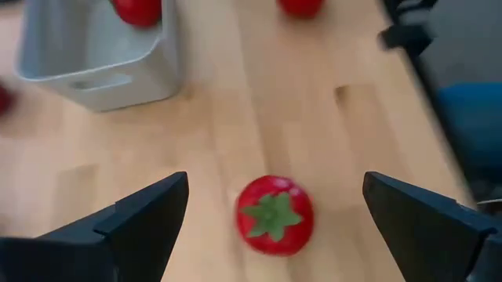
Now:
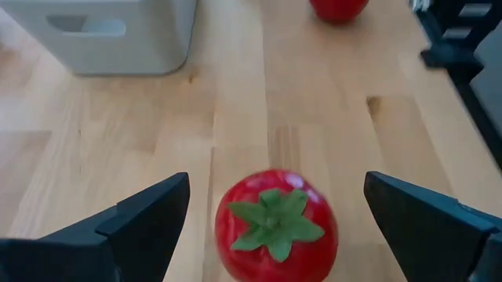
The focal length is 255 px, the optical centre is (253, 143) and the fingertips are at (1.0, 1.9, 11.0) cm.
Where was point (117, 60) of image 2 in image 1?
[128, 98]
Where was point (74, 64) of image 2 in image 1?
[95, 107]
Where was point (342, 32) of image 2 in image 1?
[308, 25]
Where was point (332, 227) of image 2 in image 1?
[310, 213]
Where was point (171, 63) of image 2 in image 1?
[170, 90]
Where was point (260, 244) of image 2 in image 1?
[264, 232]
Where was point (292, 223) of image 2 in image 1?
[283, 215]
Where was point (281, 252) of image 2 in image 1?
[278, 235]
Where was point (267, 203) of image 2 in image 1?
[265, 204]
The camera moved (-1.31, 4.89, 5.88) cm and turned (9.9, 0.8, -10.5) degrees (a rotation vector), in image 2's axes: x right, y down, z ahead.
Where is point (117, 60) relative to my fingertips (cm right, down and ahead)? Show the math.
In image 1: (128, 98)
Lens distortion: small
Without the rotation = (128, 98) rotated by (-9.9, -0.8, 10.5) degrees = (133, 120)
Disparity in y = 120 - 60 = 60 px
Pixels from centre = 120 - 143 = -23 px
Depth = (focal length × move down - pixels from centre × move ahead) / disparity = (255 × 4.89 - (-23) × 5.88) / 60 = (1246.95 - (-135.24)) / 60 = 1382.19 / 60 = 23.0 cm
Right of the camera ≈ -12.4 cm
Down from the camera ≈ -7.6 cm
From the fingertips = (right, down, depth) - fingertips = (-12.4, -7.6, 23.0) - (1.0, 1.9, 11.0) = (-13.4, -9.5, 12.0) cm
Between the fingers? no
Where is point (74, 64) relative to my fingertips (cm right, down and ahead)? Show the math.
In image 1: (95, 107)
Lens distortion: small
Without the rotation = (95, 107) rotated by (-9.9, -0.8, 10.5) degrees = (98, 123)
Disparity in y = 123 - 64 = 59 px
Pixels from centre = 123 - 143 = -20 px
Depth = (focal length × move down - pixels from centre × move ahead) / disparity = (255 × 4.89 - (-20) × 5.88) / 59 = (1246.95 - (-117.6)) / 59 = 1364.55 / 59 = 23.1 cm
Right of the camera ≈ -16.4 cm
Down from the camera ≈ -7.3 cm
From the fingertips = (right, down, depth) - fingertips = (-16.4, -7.3, 23.1) - (1.0, 1.9, 11.0) = (-17.4, -9.2, 12.1) cm
Between the fingers? no
